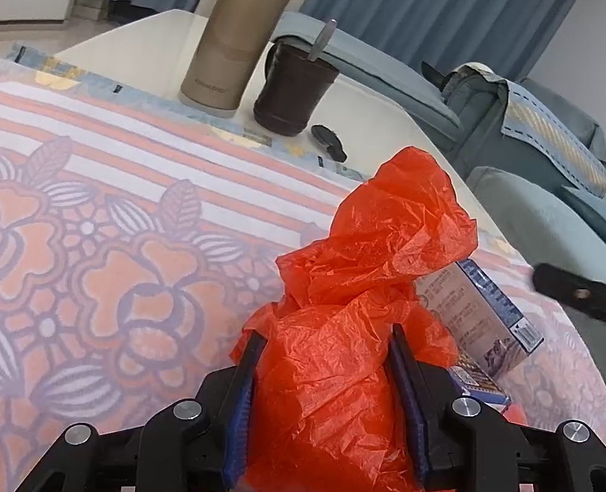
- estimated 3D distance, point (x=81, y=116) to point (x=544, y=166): 50.2 in
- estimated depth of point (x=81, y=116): 10.1 in
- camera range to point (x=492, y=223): 22.0 in
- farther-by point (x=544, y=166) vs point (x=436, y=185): 36.0 in
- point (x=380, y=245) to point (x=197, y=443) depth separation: 2.1 in
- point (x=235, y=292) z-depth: 8.0 in
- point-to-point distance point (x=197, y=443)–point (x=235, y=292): 5.4 in
